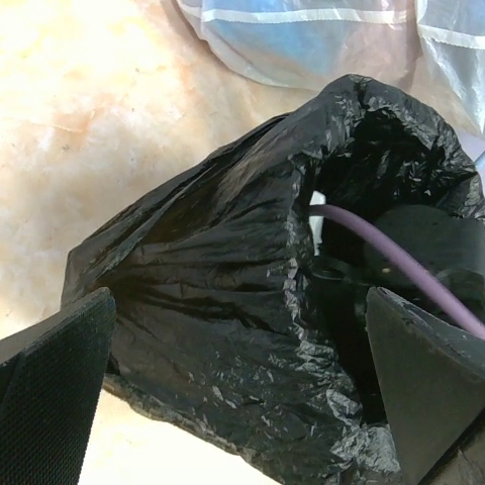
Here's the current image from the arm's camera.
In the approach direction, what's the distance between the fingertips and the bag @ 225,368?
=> 8 millimetres
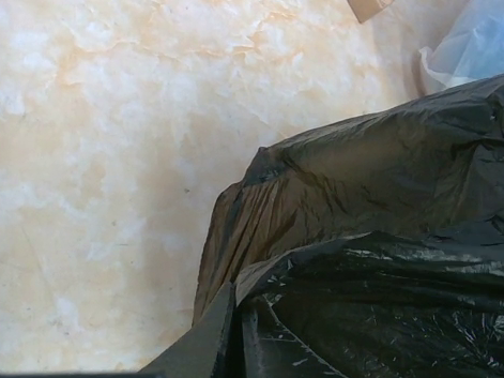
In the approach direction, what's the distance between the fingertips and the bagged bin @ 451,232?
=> 10 millimetres
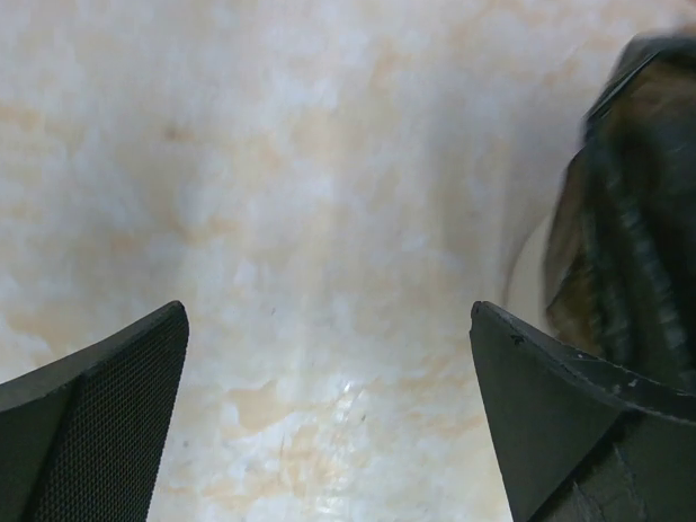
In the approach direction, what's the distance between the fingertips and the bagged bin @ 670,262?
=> 33 millimetres
